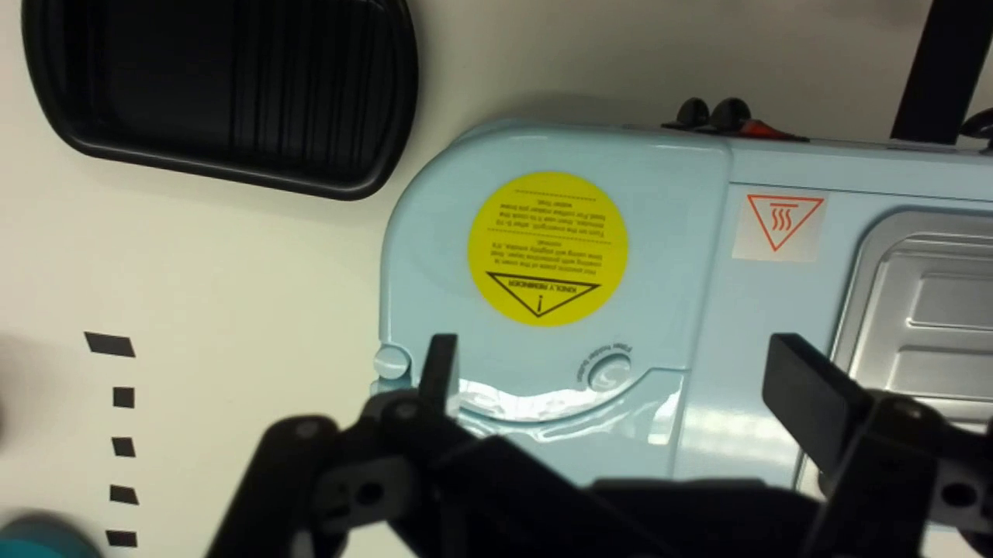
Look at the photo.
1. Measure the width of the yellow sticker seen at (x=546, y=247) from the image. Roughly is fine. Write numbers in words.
Seven centimetres
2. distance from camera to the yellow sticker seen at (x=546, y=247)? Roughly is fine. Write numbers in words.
Twenty-three centimetres
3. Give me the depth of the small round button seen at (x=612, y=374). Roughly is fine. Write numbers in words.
Twenty-five centimetres
